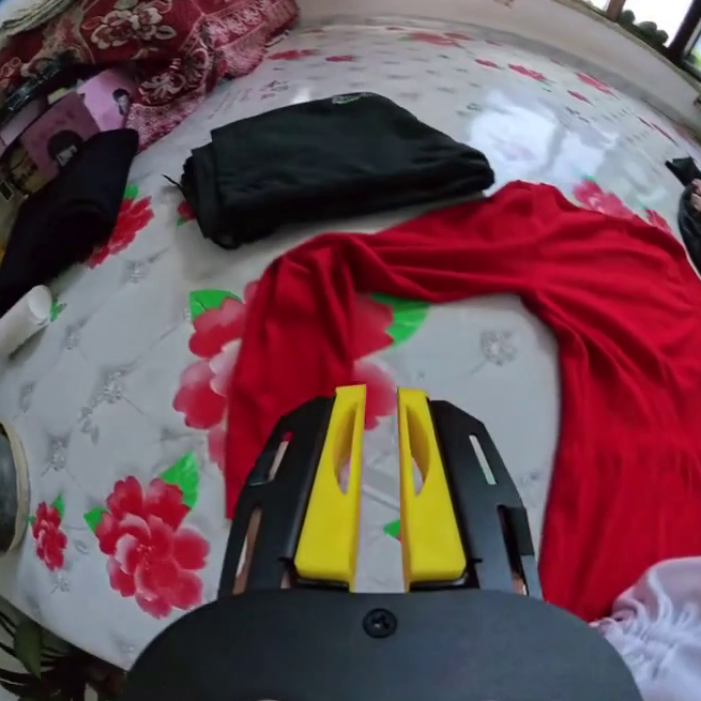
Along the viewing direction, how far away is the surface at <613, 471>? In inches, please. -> 7.6 in or so.
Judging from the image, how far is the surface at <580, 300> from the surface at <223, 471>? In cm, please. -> Straight line: 37.9 cm.
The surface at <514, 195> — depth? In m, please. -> Looks like 0.317 m.
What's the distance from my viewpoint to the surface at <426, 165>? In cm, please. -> Maybe 29.8 cm.
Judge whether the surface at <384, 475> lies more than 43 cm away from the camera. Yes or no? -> no
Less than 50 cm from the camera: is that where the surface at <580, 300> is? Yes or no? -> yes
